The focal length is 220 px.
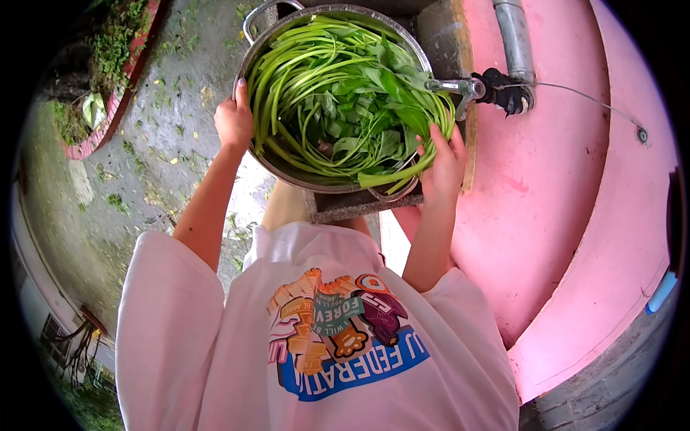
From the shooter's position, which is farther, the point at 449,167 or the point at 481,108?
the point at 481,108

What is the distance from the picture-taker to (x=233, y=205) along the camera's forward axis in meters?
1.319

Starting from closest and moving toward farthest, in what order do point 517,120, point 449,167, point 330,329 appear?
point 330,329 < point 449,167 < point 517,120

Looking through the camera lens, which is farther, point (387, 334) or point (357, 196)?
point (357, 196)

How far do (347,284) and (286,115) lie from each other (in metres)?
0.345

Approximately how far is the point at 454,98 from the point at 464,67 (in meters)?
0.237

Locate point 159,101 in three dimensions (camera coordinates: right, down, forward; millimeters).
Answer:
(-1221, -785, 878)

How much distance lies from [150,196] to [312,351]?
1.931 metres

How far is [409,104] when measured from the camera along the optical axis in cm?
30.3

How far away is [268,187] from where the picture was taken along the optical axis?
126.5 cm

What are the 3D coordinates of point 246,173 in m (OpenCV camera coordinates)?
(-0.616, -0.293, 1.233)

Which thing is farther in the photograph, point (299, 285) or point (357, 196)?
point (357, 196)

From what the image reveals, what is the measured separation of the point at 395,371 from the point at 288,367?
0.334 feet

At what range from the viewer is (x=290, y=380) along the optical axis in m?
0.131

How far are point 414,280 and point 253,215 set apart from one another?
1.278m

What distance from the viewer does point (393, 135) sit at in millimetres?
398

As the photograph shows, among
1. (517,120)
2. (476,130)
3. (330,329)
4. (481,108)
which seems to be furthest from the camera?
(476,130)

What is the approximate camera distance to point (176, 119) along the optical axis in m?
0.964

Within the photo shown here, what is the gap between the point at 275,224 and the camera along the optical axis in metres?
0.554

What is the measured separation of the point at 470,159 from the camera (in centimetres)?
50.9

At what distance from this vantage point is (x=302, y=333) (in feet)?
0.578

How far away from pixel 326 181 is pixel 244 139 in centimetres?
19.7

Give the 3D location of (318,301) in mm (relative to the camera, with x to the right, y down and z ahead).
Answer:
(-35, 99, 260)
